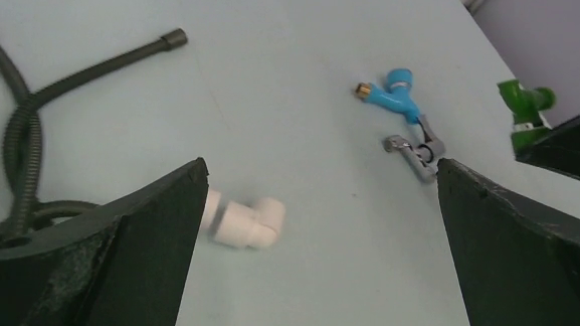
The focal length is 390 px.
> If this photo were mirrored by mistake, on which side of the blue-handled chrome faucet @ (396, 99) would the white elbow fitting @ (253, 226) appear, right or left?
right
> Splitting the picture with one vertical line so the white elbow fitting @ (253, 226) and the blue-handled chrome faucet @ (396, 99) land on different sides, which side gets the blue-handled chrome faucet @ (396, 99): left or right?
right
